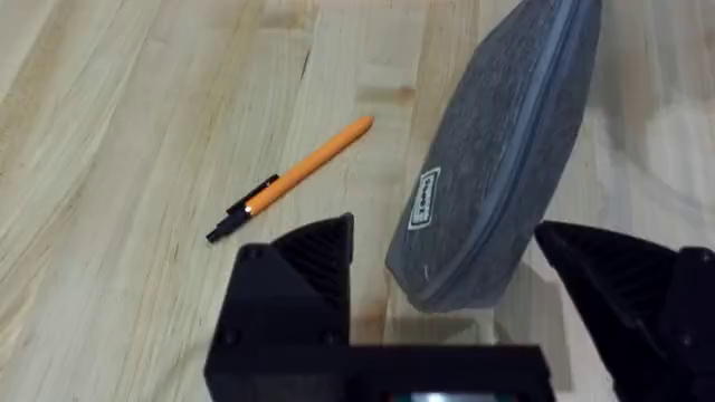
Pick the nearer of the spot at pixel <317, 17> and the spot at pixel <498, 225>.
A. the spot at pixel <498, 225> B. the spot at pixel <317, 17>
A
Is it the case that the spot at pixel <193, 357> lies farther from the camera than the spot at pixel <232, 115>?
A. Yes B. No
B
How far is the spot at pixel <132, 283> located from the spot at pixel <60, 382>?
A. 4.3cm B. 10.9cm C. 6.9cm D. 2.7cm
C
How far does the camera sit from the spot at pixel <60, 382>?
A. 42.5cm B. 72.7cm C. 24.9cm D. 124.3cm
C
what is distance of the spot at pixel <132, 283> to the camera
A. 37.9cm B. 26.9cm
B
